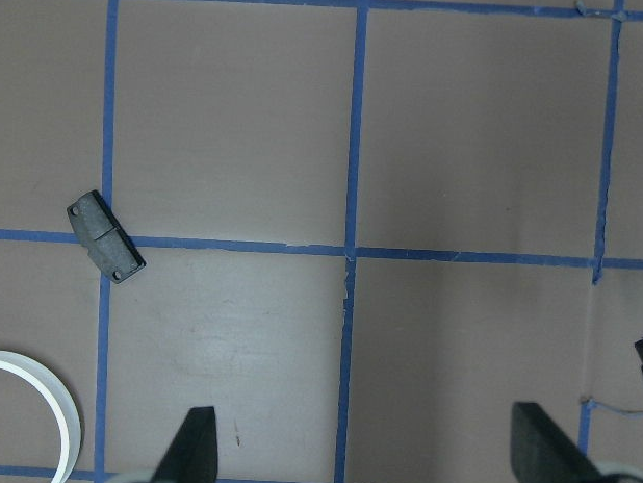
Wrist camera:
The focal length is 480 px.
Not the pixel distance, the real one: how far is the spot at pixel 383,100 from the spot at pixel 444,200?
~11.4 centimeters
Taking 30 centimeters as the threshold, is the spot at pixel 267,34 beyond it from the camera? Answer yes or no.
yes
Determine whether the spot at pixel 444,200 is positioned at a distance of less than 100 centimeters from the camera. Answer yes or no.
yes
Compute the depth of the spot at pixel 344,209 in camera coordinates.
~47.2 centimeters
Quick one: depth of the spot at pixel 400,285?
~47.5 centimeters
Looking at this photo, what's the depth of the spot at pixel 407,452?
~48.2 centimeters
